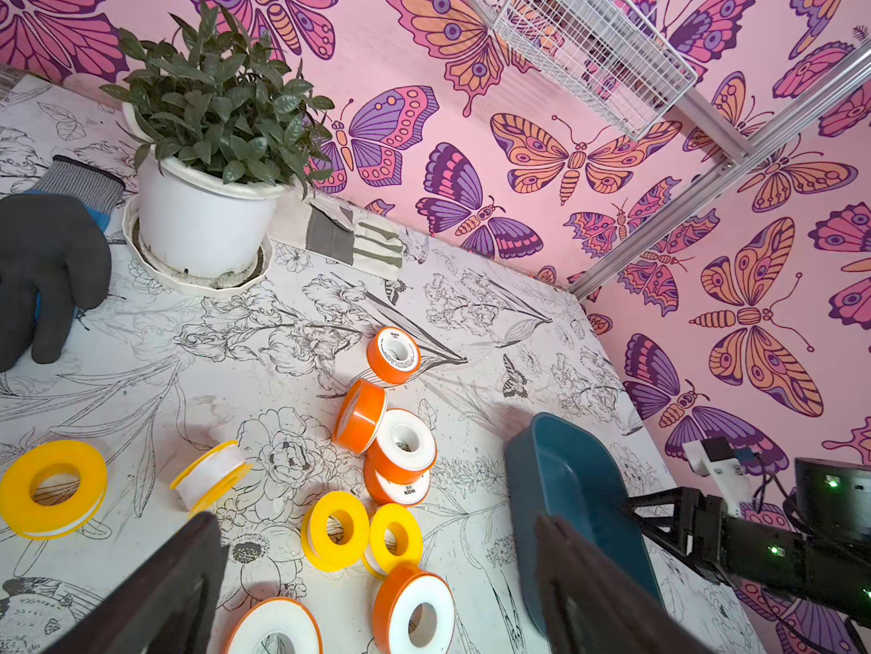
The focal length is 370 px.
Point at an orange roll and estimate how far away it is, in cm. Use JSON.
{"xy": [360, 414], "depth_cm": 36.8}
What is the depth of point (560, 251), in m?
0.867
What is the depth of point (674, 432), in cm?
75.9
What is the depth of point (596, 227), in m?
0.833
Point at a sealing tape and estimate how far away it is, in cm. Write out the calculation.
Location: (41, 522)
Edge pixels: (33, 449), (74, 531)
Span in the image = √((74 - 33)² + (531 - 449)²) = 92 px
Actual span ≈ 6.1 cm
Depth = focal length · actual span / span in the image = 370 · 6.1 / 92 = 24.5 cm
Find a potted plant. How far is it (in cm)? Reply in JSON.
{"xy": [228, 132], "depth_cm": 30.4}
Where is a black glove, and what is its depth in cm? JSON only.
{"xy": [26, 267], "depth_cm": 32.1}
